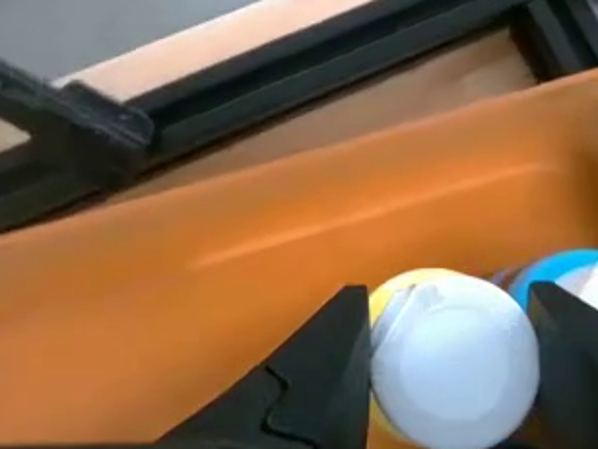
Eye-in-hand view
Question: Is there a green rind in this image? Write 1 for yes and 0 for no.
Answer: 0

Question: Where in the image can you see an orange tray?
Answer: <152, 278>

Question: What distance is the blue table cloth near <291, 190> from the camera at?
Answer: blue table cloth not visible

